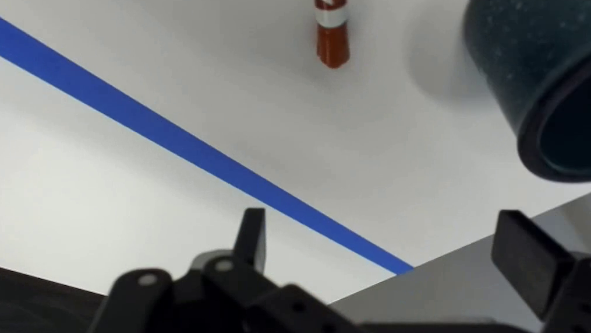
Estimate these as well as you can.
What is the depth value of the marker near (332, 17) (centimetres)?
I'd say 21.8 centimetres.
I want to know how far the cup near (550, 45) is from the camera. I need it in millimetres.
It's roughly 166 millimetres from the lens.
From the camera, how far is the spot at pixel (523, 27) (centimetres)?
About 18.2 centimetres.
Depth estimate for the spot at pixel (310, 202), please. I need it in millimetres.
About 367 millimetres from the camera.
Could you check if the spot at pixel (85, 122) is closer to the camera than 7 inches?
No.
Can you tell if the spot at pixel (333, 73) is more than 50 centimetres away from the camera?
No.
